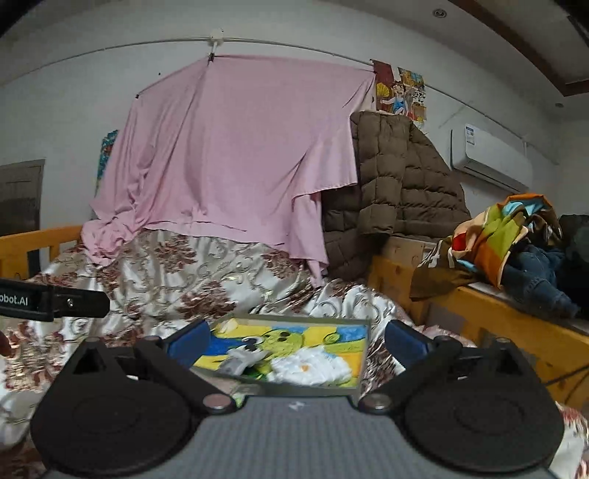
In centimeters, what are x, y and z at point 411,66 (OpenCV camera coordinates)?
(74.2, -124.0, 135.0)

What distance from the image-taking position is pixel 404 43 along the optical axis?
4.346ft

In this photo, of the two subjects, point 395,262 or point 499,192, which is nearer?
point 395,262

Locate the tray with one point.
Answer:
[363, 354]

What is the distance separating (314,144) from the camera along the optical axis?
3.487ft

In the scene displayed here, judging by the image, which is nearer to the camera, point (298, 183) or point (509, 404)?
point (509, 404)

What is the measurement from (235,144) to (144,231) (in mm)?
581

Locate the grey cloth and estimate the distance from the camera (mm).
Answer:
(243,359), 436 mm

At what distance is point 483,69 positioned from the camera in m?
1.43

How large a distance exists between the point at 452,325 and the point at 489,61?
7.690 ft

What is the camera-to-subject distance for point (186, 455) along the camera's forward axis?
0.121 feet

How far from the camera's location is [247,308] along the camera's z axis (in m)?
0.75

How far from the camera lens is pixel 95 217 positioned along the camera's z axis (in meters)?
1.13

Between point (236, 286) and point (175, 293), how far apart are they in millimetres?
181

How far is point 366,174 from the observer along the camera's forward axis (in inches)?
34.54

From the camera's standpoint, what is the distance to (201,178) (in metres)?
1.13

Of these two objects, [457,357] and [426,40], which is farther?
[426,40]

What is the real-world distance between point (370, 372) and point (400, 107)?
1.47m

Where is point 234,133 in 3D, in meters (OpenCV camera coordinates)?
(-0.300, -0.580, 1.181)
